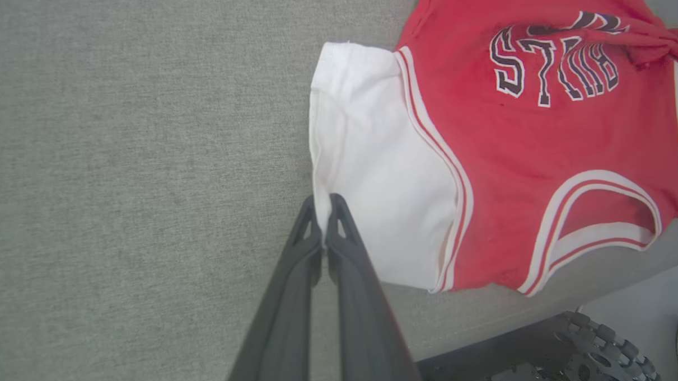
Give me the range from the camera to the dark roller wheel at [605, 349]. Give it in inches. 15.8 in.
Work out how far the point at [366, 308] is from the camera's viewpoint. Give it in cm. 6.4 cm.
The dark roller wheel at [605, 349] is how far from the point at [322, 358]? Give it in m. 0.500 m.
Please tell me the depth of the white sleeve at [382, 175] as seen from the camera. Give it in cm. 16.9 cm.
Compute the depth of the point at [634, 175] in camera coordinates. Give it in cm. 22.9 cm.
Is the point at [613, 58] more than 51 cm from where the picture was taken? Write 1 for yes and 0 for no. 0
